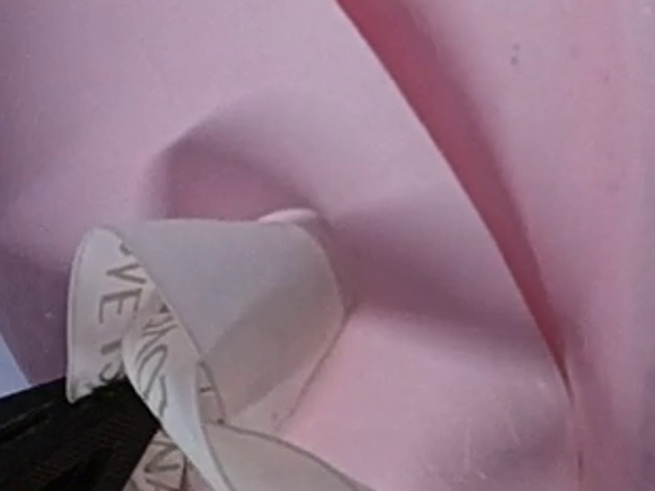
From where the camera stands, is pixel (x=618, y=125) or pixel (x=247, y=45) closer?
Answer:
Pixel (x=618, y=125).
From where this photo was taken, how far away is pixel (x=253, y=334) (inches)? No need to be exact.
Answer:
About 4 inches.
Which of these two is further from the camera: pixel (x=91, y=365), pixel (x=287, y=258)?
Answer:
Pixel (x=91, y=365).
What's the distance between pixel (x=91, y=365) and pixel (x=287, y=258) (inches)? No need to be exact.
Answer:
About 2 inches.
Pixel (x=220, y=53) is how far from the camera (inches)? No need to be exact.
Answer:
About 5 inches.
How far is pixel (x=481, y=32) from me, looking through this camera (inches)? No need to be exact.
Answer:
About 3 inches.
